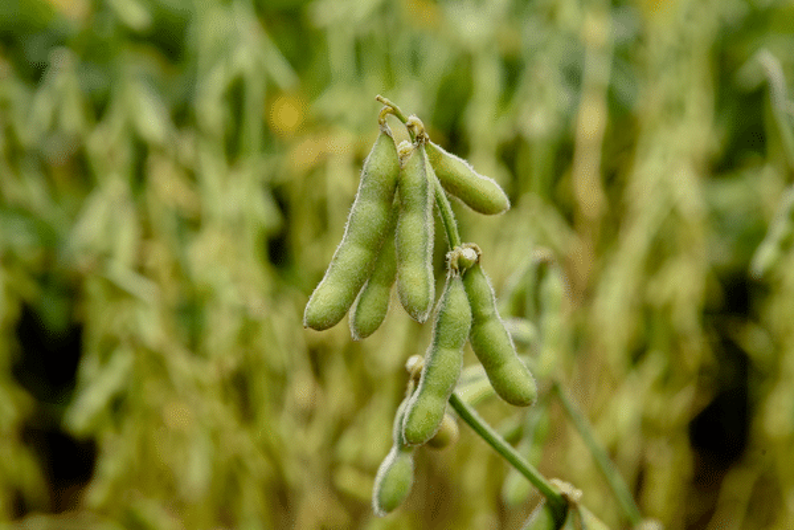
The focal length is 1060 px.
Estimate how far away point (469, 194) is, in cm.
24.7
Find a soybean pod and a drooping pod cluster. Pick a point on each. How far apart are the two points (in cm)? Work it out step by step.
Soybean pod: pixel (359, 237), depth: about 24.0 cm
Drooping pod cluster: pixel (406, 264), depth: about 23.7 cm
Difference in the image plane: about 1.2 cm
Depth difference = 24.0 - 23.7 = 0.3 cm
Total distance = sqrt(difference in the image plane^2 + depth difference^2) = sqrt(1.2^2 + 0.3^2) = 1.2 cm
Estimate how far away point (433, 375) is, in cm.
23.5
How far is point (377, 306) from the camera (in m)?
0.245
